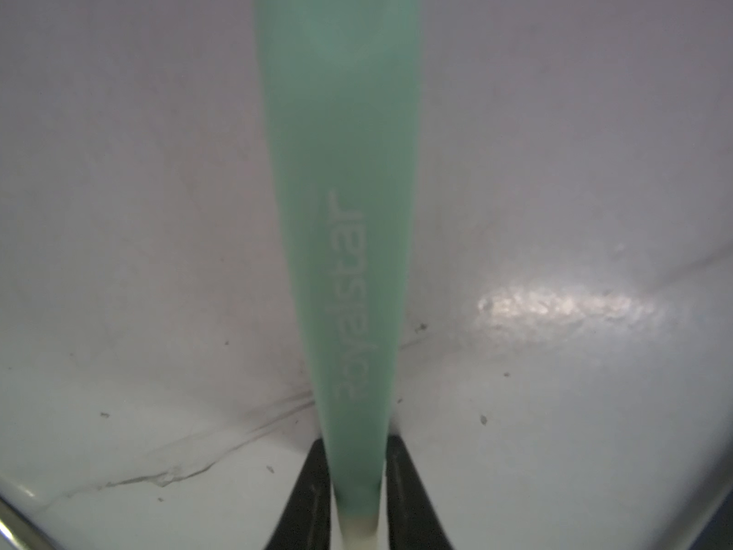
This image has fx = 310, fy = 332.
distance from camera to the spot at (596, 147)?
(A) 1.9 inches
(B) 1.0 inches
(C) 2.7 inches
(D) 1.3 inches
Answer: (A) 1.9 inches
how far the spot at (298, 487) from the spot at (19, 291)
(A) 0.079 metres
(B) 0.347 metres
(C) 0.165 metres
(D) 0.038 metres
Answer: (A) 0.079 metres
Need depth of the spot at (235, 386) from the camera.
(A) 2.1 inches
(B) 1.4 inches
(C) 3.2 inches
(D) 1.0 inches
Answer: (C) 3.2 inches
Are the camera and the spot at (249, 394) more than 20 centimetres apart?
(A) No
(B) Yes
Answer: (A) No
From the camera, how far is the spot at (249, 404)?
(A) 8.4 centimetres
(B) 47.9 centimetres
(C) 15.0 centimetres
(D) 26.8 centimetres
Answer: (A) 8.4 centimetres
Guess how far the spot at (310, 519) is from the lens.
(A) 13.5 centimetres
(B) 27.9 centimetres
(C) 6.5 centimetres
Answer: (C) 6.5 centimetres
